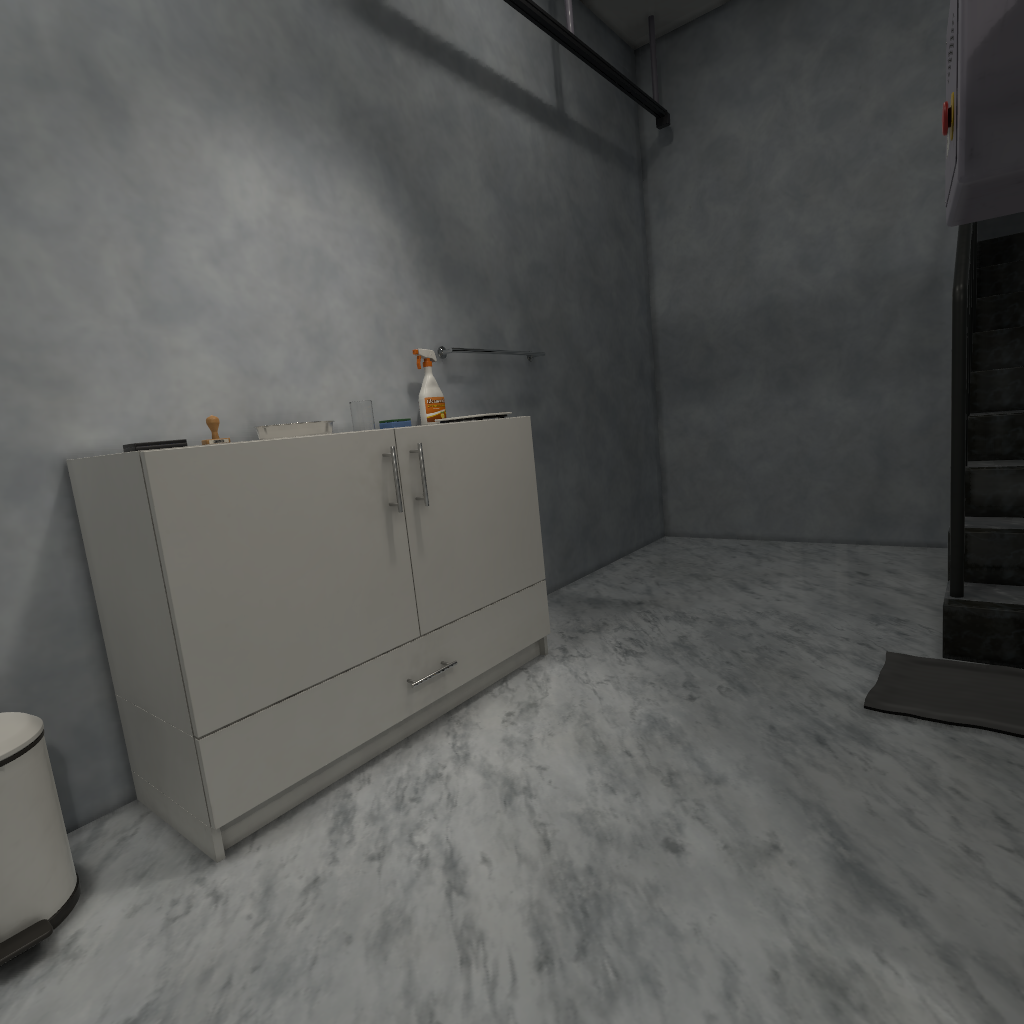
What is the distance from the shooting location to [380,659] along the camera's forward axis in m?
1.53

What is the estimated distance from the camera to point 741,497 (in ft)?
11.69

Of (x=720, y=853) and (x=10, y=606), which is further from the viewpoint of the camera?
(x=10, y=606)

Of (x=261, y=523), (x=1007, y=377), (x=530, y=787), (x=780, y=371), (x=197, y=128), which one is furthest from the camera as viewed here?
(x=780, y=371)

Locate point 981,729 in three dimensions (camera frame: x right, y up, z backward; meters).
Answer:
(1.121, -0.519, -1.428)

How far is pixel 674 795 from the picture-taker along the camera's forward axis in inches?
51.15

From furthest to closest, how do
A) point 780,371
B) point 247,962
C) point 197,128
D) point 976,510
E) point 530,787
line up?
point 780,371 → point 976,510 → point 197,128 → point 530,787 → point 247,962

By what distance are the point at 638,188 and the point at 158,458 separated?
3.35 metres

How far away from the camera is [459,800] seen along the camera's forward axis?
1.36 metres

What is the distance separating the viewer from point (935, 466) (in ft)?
9.68

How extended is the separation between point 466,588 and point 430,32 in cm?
207.3

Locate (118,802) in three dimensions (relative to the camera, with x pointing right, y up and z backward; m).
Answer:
(-0.962, -0.710, -1.461)

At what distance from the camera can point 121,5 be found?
144.2cm

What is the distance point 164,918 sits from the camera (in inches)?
43.21

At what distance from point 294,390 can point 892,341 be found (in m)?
2.84

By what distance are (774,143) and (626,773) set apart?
3.27 metres

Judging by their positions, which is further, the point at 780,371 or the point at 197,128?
the point at 780,371

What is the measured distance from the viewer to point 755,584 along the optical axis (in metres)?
2.71

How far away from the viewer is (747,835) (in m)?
1.16

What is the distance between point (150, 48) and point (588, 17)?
248.9cm

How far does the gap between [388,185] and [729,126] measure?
2206 mm

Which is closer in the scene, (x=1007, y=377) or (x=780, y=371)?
(x=1007, y=377)

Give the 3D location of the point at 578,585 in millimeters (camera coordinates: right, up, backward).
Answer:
(332, -367, -2983)
